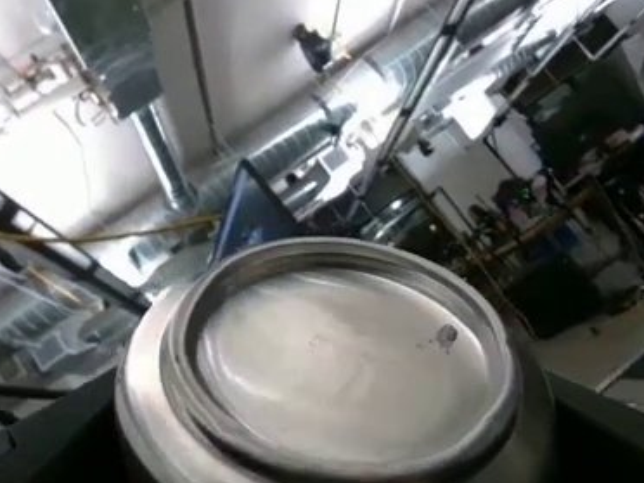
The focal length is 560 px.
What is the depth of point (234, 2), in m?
3.36
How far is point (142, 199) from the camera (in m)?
4.30
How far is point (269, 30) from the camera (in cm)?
378.8
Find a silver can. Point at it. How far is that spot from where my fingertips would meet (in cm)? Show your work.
Where the fingertips would meet: at (330, 375), depth ≈ 10.9 cm
Silver can: at (336, 405), depth ≈ 7.9 cm
Ahead = object depth - fingertip depth = 7.9 - 10.9 = -3.0 cm
Right of the fingertips ≈ -0.2 cm
Down from the fingertips ≈ -0.1 cm
Straight-line distance = √(ahead² + right² + down²) = √((-3.0)² + (-0.2)² + (-0.1)²) = 3.0 cm
